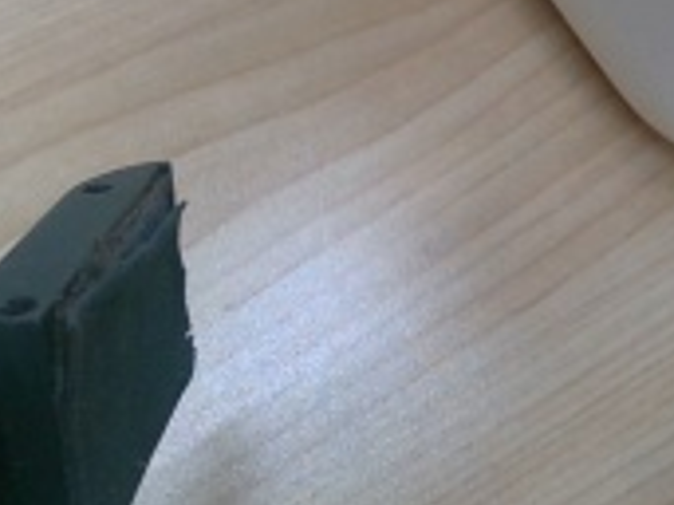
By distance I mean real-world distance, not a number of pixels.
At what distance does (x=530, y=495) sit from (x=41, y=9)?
13.5 cm

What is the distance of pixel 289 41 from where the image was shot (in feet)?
0.59

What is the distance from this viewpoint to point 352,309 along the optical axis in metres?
0.16

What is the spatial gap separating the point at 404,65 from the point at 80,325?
11.8cm

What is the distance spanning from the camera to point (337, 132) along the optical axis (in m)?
0.17

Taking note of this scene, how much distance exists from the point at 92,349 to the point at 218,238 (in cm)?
8.1

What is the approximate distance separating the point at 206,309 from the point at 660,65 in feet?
0.32

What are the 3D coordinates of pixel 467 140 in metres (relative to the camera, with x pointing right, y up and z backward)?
(0.027, 0.023, -0.174)

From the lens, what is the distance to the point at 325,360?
0.15 meters

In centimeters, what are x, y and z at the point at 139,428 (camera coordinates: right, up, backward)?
(-2.1, -1.9, -9.4)

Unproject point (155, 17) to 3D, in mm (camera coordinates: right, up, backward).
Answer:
(-38, 49, -181)

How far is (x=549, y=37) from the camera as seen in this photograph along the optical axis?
0.612ft

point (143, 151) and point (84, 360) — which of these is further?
point (143, 151)

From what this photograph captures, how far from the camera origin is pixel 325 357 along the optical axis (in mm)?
153

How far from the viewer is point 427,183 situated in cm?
16.9

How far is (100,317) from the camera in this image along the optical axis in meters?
0.08

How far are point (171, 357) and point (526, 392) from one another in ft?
0.24

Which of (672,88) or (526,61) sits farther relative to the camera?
(526,61)

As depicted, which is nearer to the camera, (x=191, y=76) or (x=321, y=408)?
(x=321, y=408)

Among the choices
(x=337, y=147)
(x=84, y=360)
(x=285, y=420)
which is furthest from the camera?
(x=337, y=147)

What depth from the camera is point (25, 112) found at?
0.17m

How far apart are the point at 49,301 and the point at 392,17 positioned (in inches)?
5.03

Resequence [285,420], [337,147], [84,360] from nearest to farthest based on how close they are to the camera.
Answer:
[84,360]
[285,420]
[337,147]
